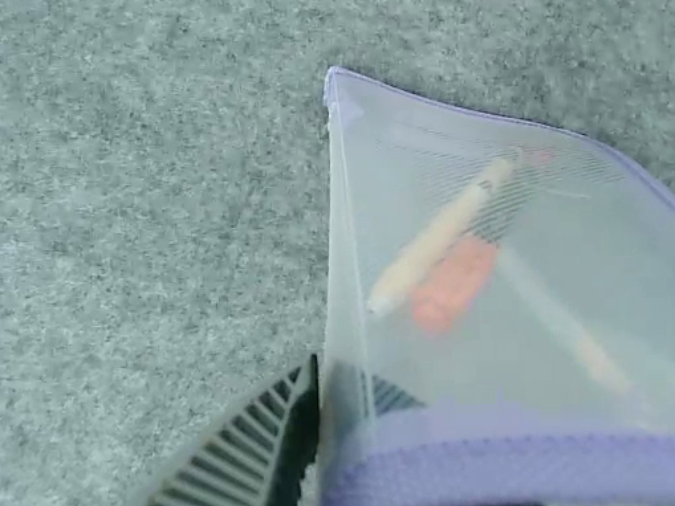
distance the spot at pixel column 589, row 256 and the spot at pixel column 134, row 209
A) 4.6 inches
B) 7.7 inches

B

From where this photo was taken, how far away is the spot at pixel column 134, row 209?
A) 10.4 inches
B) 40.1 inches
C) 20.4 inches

A

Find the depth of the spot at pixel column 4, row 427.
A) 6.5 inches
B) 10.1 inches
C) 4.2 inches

B

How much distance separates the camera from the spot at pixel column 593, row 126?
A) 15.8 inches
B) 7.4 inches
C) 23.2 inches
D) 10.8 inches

D

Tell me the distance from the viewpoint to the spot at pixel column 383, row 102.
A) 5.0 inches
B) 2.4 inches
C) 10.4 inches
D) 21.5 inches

C

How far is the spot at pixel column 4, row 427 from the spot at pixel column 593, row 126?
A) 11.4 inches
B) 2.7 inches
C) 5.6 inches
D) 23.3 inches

A

